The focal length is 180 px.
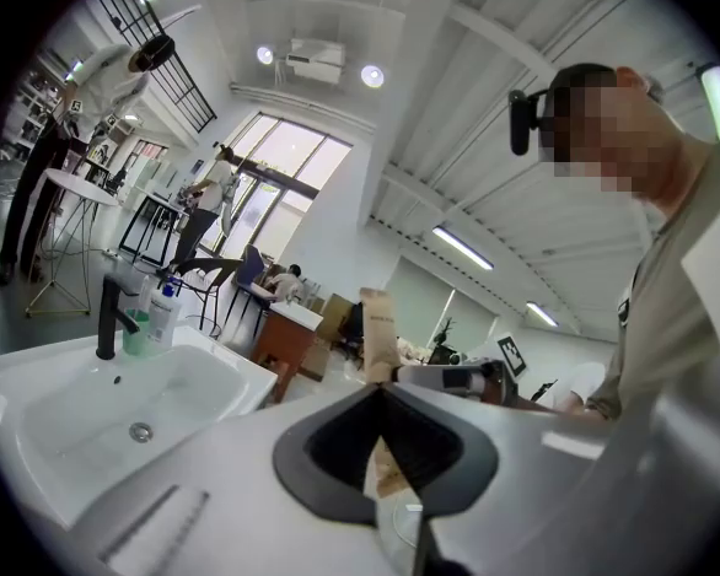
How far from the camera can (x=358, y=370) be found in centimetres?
314.5

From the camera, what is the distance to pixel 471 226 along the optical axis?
2368 millimetres

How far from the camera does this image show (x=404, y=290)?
425.9 cm

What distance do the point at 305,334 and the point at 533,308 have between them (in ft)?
13.32

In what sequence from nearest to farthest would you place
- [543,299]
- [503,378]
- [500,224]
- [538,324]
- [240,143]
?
[503,378] → [500,224] → [543,299] → [538,324] → [240,143]

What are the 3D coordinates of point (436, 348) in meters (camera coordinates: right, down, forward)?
(1.772, 1.400, 3.968)

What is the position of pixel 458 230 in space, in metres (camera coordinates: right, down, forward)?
(1.552, -0.934, 2.656)

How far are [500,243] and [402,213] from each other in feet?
5.94

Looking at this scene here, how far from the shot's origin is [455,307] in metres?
4.22

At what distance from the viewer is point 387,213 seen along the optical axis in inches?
142.15

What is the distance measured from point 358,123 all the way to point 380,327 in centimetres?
550.0

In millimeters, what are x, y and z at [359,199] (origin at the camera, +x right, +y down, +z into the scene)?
(-33, -2028, 4056)

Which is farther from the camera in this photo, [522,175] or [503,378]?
[522,175]

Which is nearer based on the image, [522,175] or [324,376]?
[522,175]

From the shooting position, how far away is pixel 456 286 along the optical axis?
420.9 centimetres

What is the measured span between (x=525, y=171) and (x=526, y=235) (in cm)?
109.0

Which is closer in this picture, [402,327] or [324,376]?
[324,376]

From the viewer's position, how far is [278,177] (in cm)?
408.3

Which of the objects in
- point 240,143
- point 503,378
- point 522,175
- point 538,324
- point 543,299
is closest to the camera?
point 503,378

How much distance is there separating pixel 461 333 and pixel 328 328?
321.8cm

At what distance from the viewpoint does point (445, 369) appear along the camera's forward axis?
0.17m

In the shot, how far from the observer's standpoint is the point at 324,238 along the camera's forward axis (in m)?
4.02

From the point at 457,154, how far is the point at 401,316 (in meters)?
3.40
